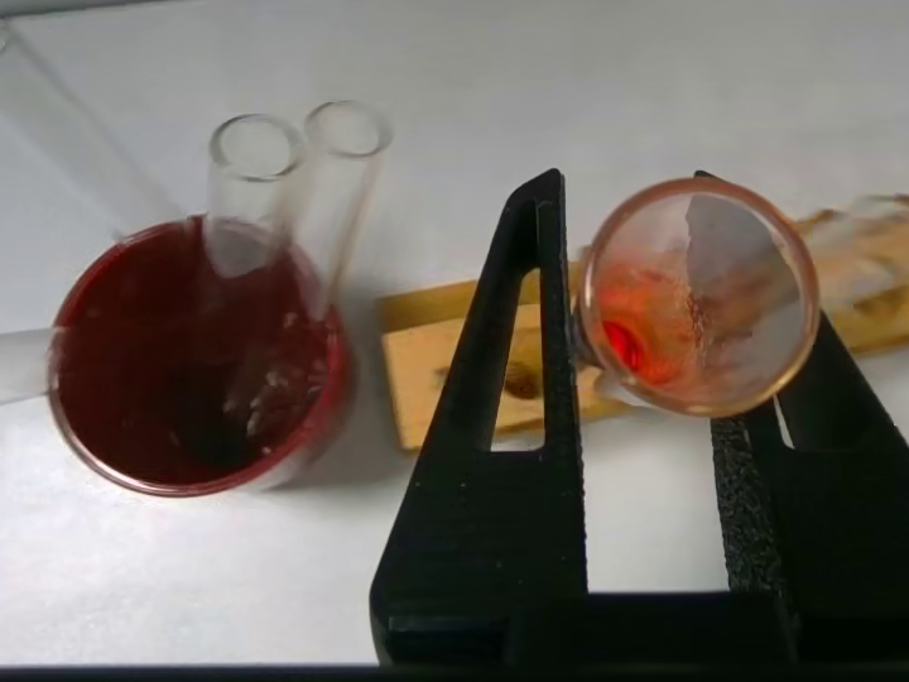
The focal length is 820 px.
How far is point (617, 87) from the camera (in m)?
0.382
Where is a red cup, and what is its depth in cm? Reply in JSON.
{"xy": [163, 345], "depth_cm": 26.9}
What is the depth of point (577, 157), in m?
0.368
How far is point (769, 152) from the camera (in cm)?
38.1
